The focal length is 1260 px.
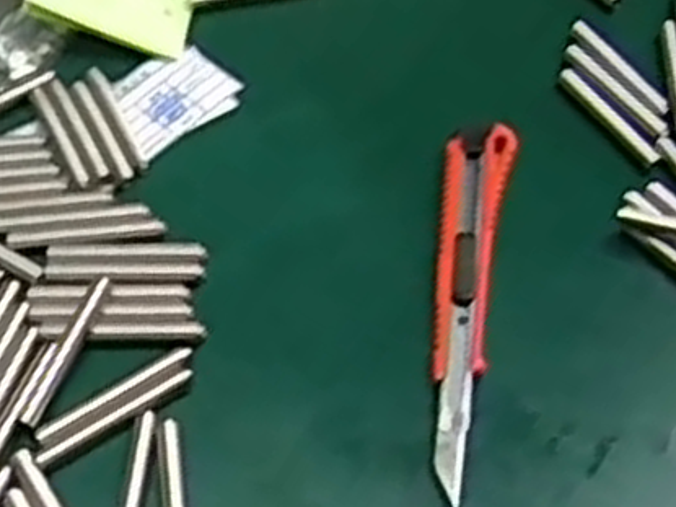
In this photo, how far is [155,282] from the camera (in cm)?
46.5

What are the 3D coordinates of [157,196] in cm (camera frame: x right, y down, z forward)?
(-6.9, -2.2, 48.8)

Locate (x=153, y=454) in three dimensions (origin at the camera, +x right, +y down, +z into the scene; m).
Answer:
(-0.061, 0.067, 0.424)

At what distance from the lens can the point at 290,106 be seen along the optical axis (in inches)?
20.67

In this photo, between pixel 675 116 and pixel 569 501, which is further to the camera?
pixel 675 116

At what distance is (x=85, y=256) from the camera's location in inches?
18.62

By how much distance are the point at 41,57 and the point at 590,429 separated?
28.2cm

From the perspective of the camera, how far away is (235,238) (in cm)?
47.8

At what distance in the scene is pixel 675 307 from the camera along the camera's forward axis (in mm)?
448

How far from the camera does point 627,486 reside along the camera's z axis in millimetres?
410

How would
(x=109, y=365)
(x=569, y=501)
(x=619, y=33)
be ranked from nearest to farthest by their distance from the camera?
(x=569, y=501) < (x=109, y=365) < (x=619, y=33)

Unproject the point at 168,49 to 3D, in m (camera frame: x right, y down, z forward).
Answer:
(-0.071, -0.086, 0.539)

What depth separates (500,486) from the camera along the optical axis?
0.410 metres

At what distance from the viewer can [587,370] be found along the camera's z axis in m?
0.438

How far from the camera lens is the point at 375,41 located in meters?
0.540

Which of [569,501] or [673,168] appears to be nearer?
[569,501]

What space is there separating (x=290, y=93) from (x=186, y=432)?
0.537 feet

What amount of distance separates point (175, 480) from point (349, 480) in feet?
0.189

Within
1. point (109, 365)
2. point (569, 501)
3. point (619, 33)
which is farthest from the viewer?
point (619, 33)

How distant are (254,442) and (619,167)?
0.580 ft

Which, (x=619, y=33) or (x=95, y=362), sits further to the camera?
(x=619, y=33)

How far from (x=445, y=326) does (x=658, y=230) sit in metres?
0.087
